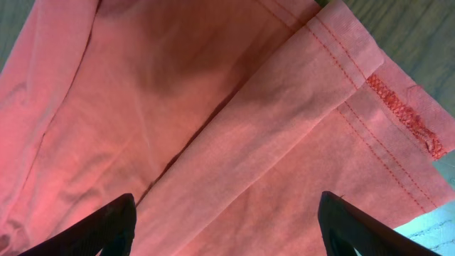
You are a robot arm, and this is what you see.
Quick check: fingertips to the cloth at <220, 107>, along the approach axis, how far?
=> The cloth at <220, 107>: 79mm.
